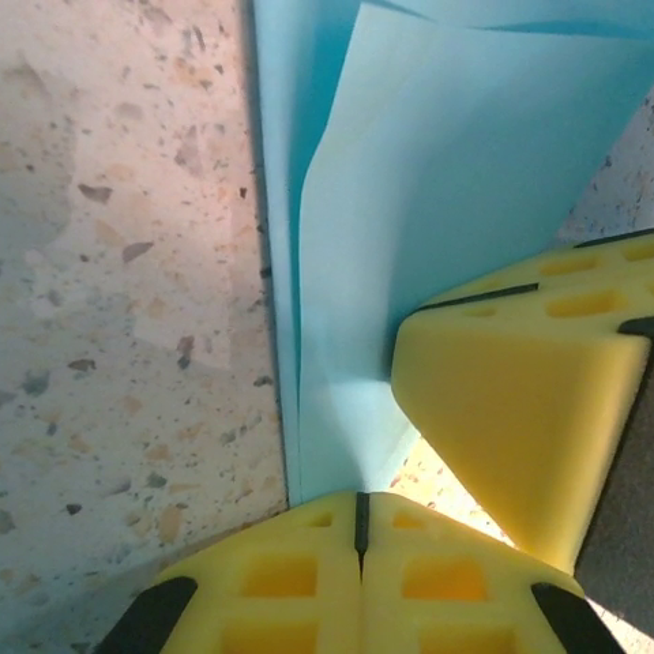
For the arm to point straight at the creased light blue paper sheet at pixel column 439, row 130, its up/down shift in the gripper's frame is 6.2 centimeters up.
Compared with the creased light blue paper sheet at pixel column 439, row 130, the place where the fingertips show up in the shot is lower.
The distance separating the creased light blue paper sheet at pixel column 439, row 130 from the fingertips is 6.7 centimeters.
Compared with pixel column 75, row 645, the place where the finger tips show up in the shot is higher.
